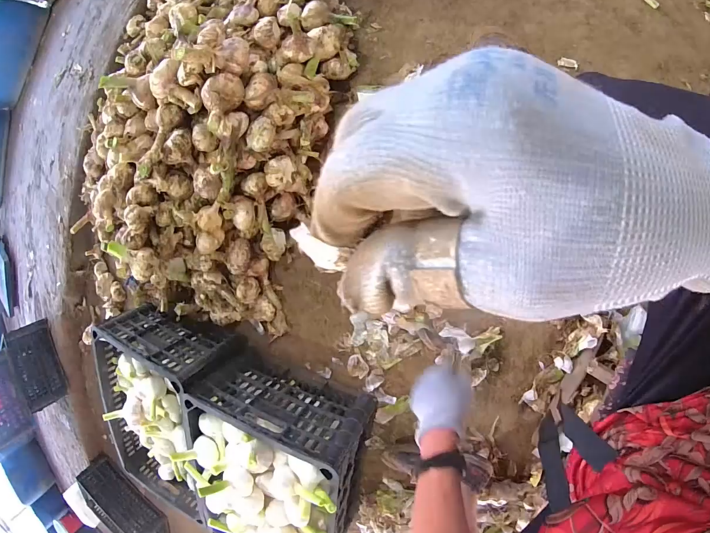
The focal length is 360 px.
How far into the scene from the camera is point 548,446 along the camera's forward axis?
383 millimetres

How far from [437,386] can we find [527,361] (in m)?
0.20

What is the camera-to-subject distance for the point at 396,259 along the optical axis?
9.5 cm

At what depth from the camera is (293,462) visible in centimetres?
49.2

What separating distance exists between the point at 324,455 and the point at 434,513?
214mm

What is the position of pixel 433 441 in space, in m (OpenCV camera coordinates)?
(0.090, 0.219, 0.410)

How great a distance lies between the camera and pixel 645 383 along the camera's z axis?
25.9cm

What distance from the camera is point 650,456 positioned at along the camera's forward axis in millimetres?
186

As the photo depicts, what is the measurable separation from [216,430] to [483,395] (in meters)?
0.48

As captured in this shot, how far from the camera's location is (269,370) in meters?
0.69

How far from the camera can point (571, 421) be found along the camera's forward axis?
341 mm

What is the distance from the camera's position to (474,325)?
0.57 m

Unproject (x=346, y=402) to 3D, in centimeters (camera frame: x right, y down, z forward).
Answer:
(-2.3, 24.7, 63.9)

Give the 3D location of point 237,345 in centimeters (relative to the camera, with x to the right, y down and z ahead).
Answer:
(-24.9, 15.6, 71.7)

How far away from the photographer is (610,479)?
0.697 feet

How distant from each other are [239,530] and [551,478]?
573 millimetres
